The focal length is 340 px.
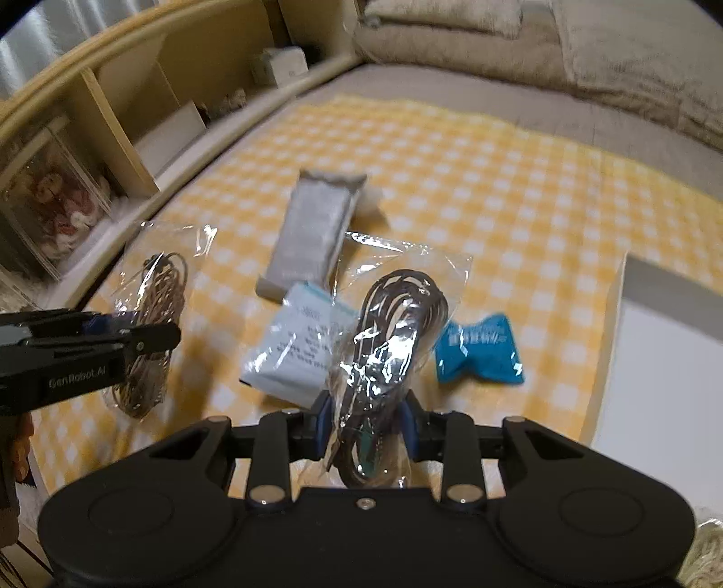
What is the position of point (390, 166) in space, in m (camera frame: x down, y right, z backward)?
(-0.190, 0.027, -0.403)

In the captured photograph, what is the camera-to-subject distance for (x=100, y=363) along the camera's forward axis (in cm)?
10.4

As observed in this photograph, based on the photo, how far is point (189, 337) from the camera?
28.4 centimetres

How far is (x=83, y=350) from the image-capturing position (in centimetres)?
9.9

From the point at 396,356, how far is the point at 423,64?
0.81 metres

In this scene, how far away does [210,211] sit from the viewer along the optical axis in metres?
0.39

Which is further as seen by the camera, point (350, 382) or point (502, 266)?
point (502, 266)

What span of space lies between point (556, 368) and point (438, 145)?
34.0cm

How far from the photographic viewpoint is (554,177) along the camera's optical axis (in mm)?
353

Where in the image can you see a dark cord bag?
(389, 326)

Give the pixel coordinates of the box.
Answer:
(660, 362)

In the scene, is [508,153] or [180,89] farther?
[180,89]

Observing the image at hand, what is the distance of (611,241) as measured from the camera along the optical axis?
28.3 centimetres

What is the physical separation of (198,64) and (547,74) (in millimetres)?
777

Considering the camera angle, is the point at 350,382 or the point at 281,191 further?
the point at 281,191

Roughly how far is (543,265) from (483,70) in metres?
0.57

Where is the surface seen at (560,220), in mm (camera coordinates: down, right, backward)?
(-101, 207, -313)

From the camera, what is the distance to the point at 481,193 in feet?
1.17

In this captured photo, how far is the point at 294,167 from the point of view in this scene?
1.403 feet
